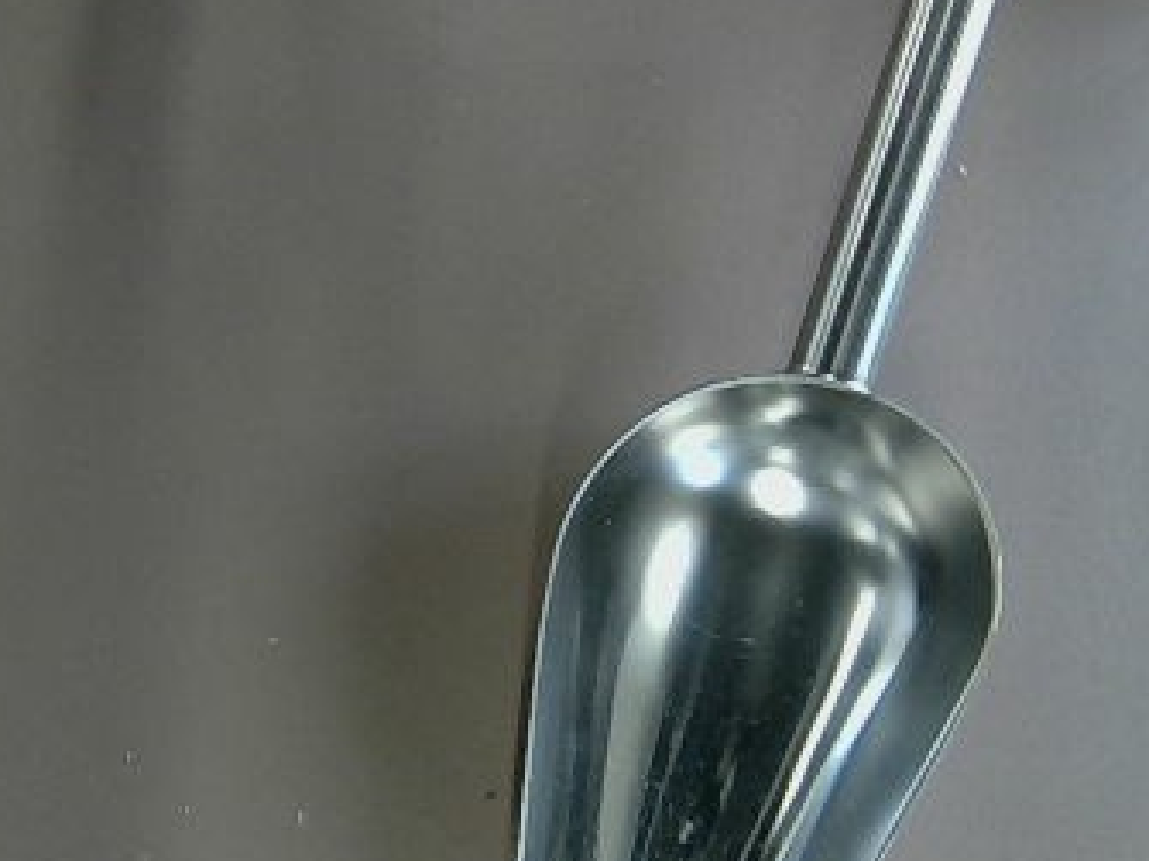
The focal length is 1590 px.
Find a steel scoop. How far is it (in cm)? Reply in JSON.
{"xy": [776, 564], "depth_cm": 36.0}
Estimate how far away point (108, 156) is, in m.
0.38
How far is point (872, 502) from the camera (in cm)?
35.2
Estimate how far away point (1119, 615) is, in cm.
38.7
